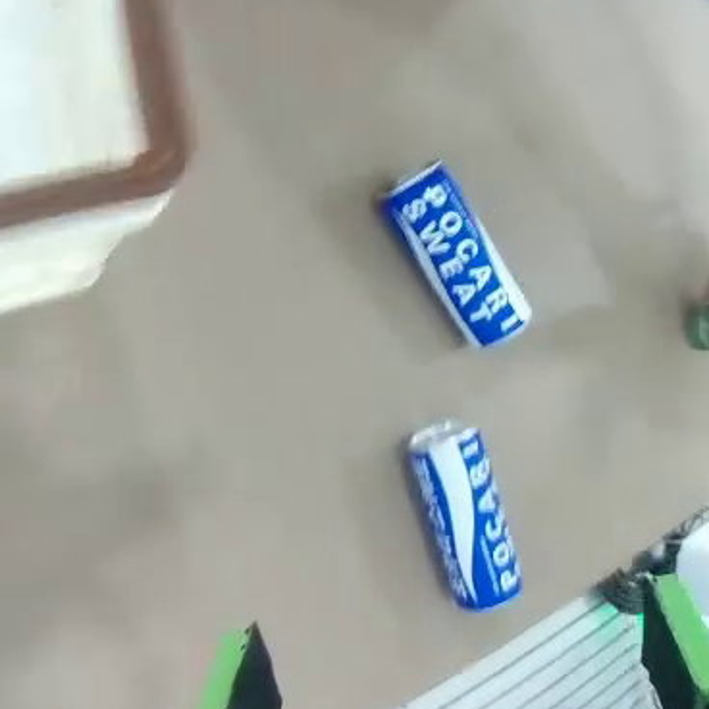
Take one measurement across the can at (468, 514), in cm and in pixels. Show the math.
True span ≈ 5.7 cm
Endpoints: (429, 526), (501, 505)
Span in pixels = sqrt((501 - 429)^2 + (526 - 505)^2) = 75 px
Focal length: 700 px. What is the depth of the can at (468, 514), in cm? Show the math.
Distance = focal length * true span / span in pixels = 700 * 5.7 / 75 = 53.2 cm
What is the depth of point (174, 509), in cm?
41.0
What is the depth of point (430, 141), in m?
0.550
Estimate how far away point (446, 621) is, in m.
0.559
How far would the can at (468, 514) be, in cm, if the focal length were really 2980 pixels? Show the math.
Distance = focal length * true span / span in pixels = 2980 * 5.7 / 75 = 226.5 cm
